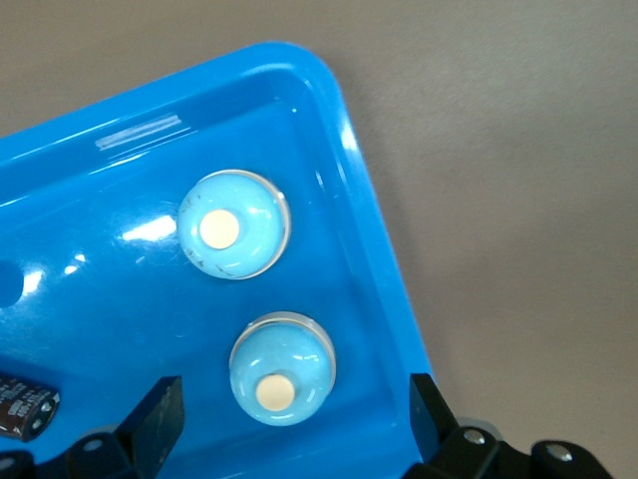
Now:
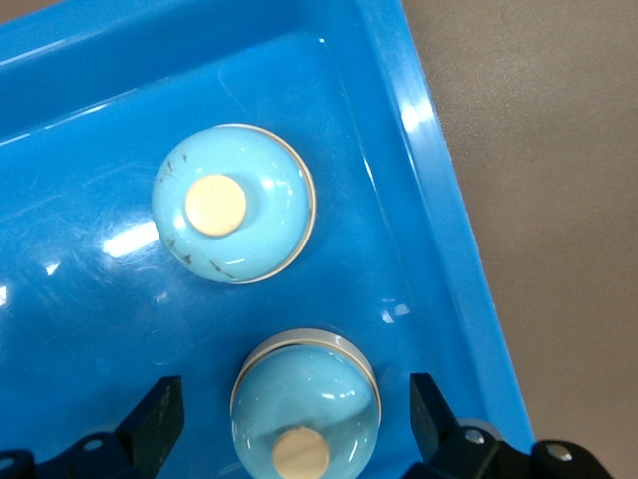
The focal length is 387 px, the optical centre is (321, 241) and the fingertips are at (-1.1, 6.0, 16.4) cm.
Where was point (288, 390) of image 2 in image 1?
[268, 351]
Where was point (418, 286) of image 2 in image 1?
[359, 283]
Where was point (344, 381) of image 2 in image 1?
[308, 347]
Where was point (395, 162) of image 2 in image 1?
[339, 192]
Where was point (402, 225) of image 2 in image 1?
[347, 236]
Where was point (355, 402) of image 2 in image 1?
[314, 361]
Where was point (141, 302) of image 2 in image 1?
[166, 292]
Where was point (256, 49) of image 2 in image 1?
[246, 115]
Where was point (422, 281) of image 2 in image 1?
[360, 278]
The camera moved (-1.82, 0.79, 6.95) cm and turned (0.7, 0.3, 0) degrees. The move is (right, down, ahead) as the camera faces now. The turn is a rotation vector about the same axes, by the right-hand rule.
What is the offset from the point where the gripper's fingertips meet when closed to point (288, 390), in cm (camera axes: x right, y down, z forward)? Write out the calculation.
Match in image 1: (268, 351)
Lens distortion: small
With the camera's turn undone = (268, 351) rotated by (-0.7, -0.3, 0) degrees = (266, 356)
Parallax in y = 356 − 390 = -34 px
Pixels from centre = 356 − 241 = 115 px
Depth = (focal length × move down − pixels from centre × move ahead) ÷ parallax = (387 × 0.79 − 115 × 6.95) ÷ (-34) = (305.73 − 799.25) ÷ (-34) = -493.52 ÷ (-34) = 14.5 cm
Right of the camera = (x − centre x) × depth ÷ focal length = (288 − 321) × 14.5 ÷ 387 = -1.2 cm
Down from the camera = (y − centre y) × depth ÷ focal length = (390 − 241) × 14.5 ÷ 387 = 5.6 cm
Offset = (right, down, depth) − fingertips = (-1.2, 5.6, 14.5) − (-1.1, 6.0, 16.4) = (-0.1, -0.4, -1.9) cm
Between the fingers? yes
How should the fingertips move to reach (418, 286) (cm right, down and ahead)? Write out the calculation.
Match in image 1: (359, 283)
Lens distortion: small
With the camera's turn undone = (359, 283) rotated by (-0.7, -0.3, 0) degrees = (357, 288)
Parallax in x = 357 − 418 = -61 px
Pixels from centre = 357 − 321 = 36 px
Depth = (focal length × move right − pixels from centre × move ahead) ÷ parallax = (387 × (-1.82) − 36 × 6.95) ÷ (-61) = (-704.34 − 250.2) ÷ (-61) = -954.54 ÷ (-61) = 15.6 cm
Right of the camera = (x − centre x) × depth ÷ focal length = (418 − 321) × 15.6 ÷ 387 = 3.9 cm
Down from the camera = (y − centre y) × depth ÷ focal length = (286 − 241) × 15.6 ÷ 387 = 1.8 cm
Offset = (right, down, depth) − fingertips = (3.9, 1.8, 15.6) − (-1.1, 6.0, 16.4) = (5.0, -4.2, -0.8) cm
Between the fingers? no
